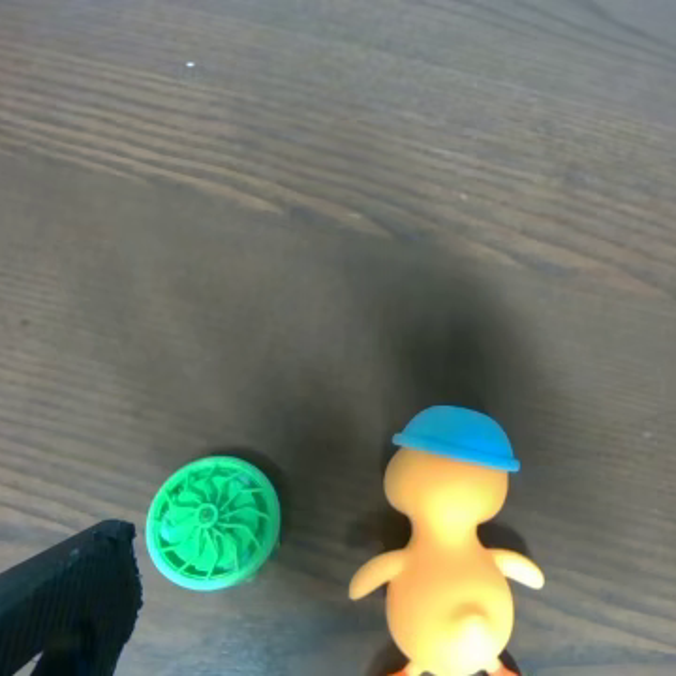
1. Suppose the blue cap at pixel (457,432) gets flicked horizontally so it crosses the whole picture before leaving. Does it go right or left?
Left
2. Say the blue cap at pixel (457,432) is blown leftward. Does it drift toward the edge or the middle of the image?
The middle
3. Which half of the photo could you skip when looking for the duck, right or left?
Left
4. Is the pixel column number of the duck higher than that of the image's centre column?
Yes
